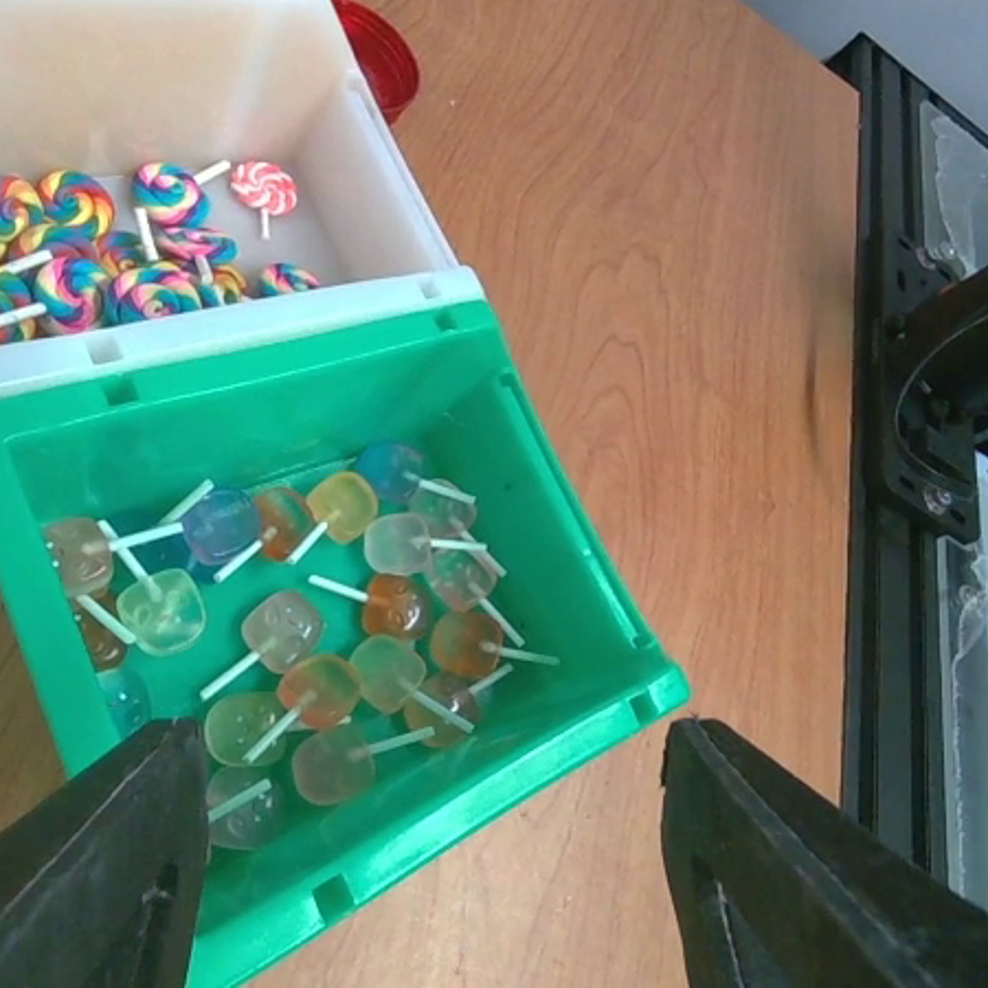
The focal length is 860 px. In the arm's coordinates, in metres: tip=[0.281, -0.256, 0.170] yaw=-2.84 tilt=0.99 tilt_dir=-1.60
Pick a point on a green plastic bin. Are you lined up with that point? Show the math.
Green plastic bin: pixel (117, 448)
Where the gripper would land if lowered vertically: (175, 852)
Offset right in the image: about -0.035 m
Offset up in the image: about 0.082 m
Image right, in the arm's axes = (cos(yaw), sin(yaw)) = (cos(-2.84), sin(-2.84)) = (-0.955, -0.297)
Image up, in the arm's axes = (-sin(yaw), cos(yaw)) = (0.297, -0.955)
Move = offset right * image right + offset up * image up = -0.035 * (-0.955, -0.297) + 0.082 * (0.297, -0.955) = (0.058, -0.068) m
New position = tip + move = (0.281, -0.256) + (0.058, -0.068) = (0.339, -0.324) m
Length of the move = sqrt(0.058^2 + (-0.068)^2) = 0.089 m
Lined up (within 0.02 m)? 0.089 >= 0.02, so no
